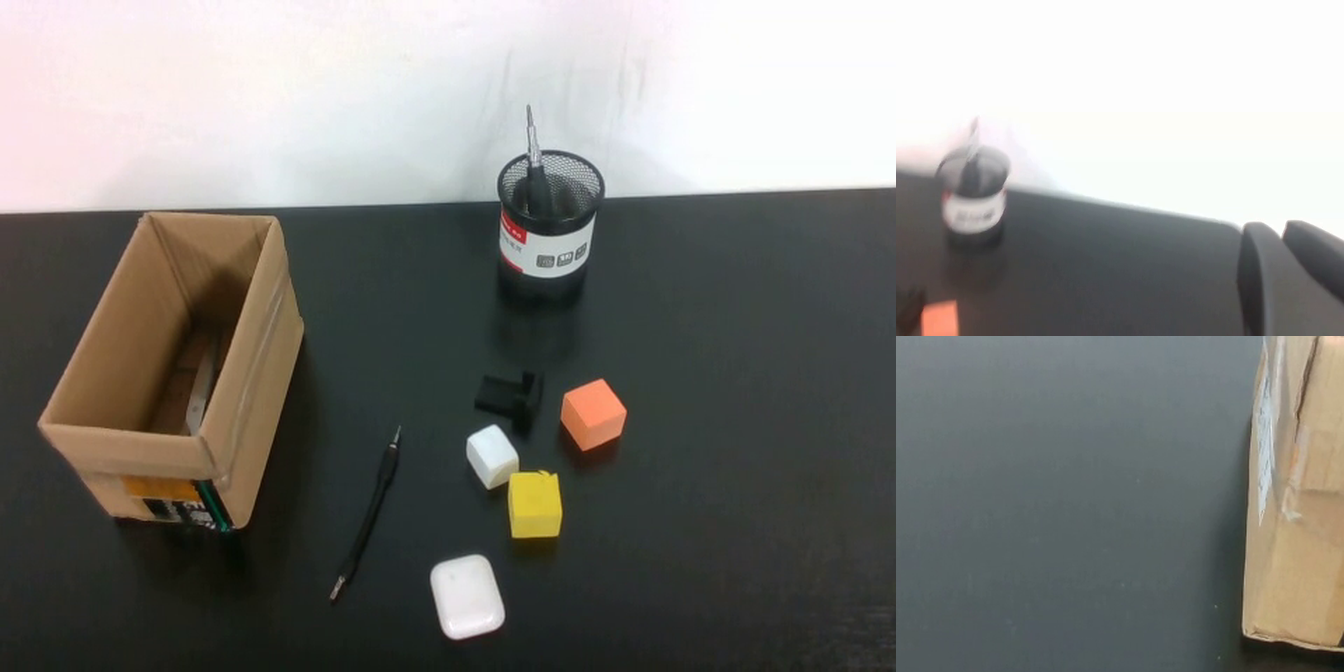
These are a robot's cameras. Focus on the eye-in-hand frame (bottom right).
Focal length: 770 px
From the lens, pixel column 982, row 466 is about forty-one centimetres away.
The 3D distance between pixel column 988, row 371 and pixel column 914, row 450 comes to nine centimetres.
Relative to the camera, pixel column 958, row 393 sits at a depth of forty-six centimetres.
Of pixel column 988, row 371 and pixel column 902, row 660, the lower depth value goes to pixel column 902, row 660.
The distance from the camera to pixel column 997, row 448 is forty-two centimetres.
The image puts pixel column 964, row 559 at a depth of thirty-five centimetres.
